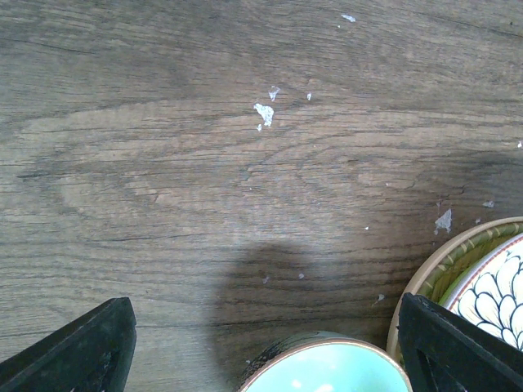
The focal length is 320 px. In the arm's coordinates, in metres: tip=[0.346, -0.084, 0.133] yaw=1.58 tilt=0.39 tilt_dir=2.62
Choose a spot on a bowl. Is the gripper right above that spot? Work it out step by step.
Bowl: pixel (322, 361)
Going straight down, the gripper lands at: (229, 233)
Offset right in the picture ≈ 0.055 m
Offset up in the picture ≈ -0.082 m
Picture right, in the arm's axes = (cos(yaw), sin(yaw)) = (cos(1.58), sin(1.58)) = (-0.009, 1.000)
Picture up, in the arm's axes = (-sin(yaw), cos(yaw)) = (-1.000, -0.009)
Move = offset right × picture right + offset up × picture up = 0.055 × (-0.009, 1.000) + (-0.082) × (-1.000, -0.009) = (0.082, 0.056) m
Goal = tip + move = (0.346, -0.084) + (0.082, 0.056) = (0.428, -0.028) m
Length of the move = √(0.082² + 0.056²) = 0.099 m
Lined up (within 0.02 m)? 0.099 ≥ 0.02, so no
